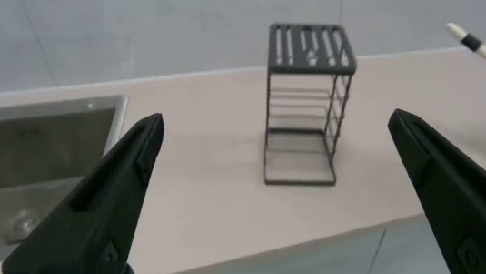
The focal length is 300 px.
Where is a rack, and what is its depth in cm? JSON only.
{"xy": [303, 99], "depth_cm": 71.0}
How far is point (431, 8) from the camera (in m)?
0.94
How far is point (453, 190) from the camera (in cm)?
8.8
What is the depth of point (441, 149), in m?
0.10
